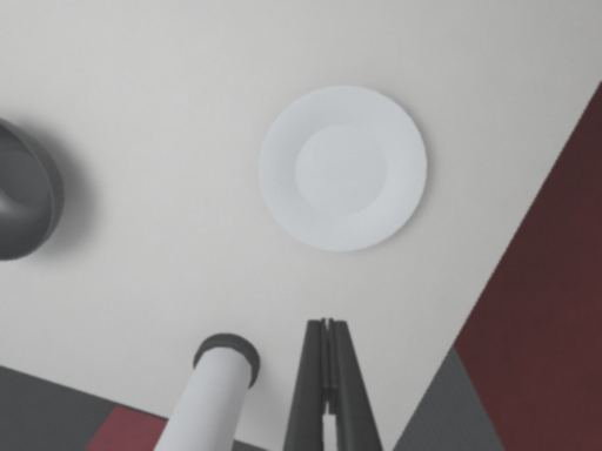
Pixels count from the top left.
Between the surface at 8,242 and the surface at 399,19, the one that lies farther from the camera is the surface at 8,242.
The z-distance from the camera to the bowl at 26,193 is 44.6 cm.
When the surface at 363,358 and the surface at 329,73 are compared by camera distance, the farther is the surface at 363,358.
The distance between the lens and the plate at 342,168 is 40.4 cm.
